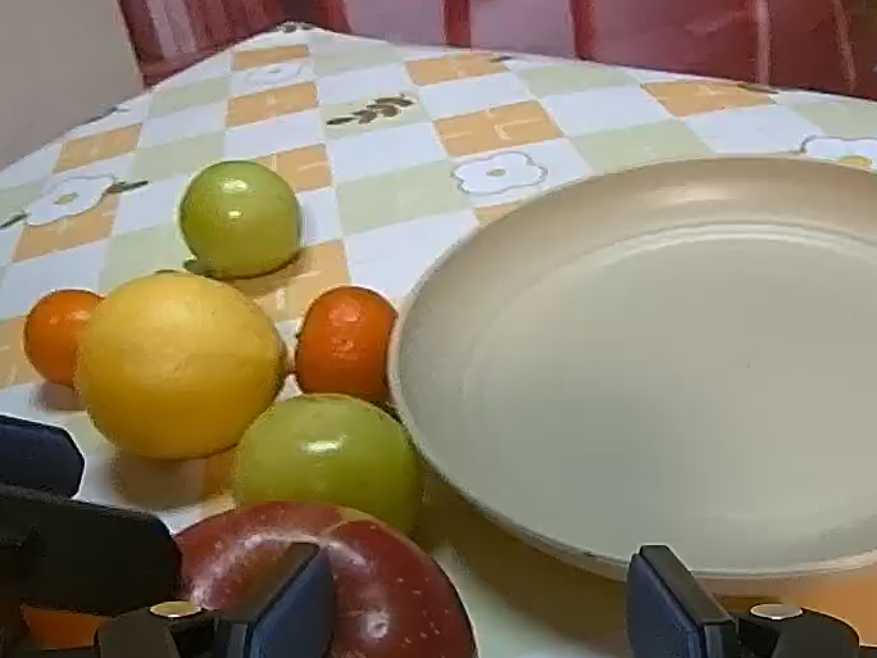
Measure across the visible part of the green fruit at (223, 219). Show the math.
Actual size ~ 4.8 cm
Edges: (178, 219), (299, 219)
Size in pixels = 299 - 178 = 121 px
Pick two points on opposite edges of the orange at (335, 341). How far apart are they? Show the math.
Actual size ~ 2.7 cm
Edges: (298, 337), (387, 347)
Size in pixels = sqrt((387 - 298)**2 + (347 - 337)**2) = 90 px
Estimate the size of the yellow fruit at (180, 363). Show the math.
Actual size ~ 5.4 cm
Edges: (163, 458), (196, 276)
Size in pixels = sqrt((196 - 163)**2 + (458 - 276)**2) = 185 px
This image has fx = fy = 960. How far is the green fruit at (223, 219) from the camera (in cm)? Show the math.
Depth = focal length * actual size / size in pixels = 960 * 4.8 / 121 = 38.1 cm
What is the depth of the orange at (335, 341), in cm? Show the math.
Depth = focal length * actual size / size in pixels = 960 * 2.7 / 90 = 28.8 cm
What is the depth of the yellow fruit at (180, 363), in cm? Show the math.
Depth = focal length * actual size / size in pixels = 960 * 5.4 / 185 = 28.0 cm
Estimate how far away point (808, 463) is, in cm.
24.1
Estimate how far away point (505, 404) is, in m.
0.280
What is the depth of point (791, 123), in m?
0.425
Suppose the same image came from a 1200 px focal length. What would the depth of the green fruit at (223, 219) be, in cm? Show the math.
Depth = focal length * actual size / size in pixels = 1200 * 4.8 / 121 = 47.6 cm
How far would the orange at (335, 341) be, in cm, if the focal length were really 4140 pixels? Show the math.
Depth = focal length * actual size / size in pixels = 4140 * 2.7 / 90 = 124.2 cm
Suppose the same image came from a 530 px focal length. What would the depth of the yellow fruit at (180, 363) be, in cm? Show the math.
Depth = focal length * actual size / size in pixels = 530 * 5.4 / 185 = 15.5 cm
